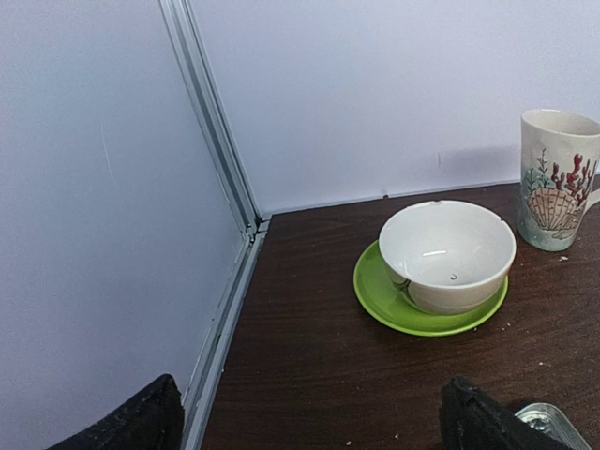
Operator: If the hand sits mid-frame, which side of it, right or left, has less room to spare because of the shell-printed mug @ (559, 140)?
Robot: right
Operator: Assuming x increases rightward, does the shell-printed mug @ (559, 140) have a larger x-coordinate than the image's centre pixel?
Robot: yes
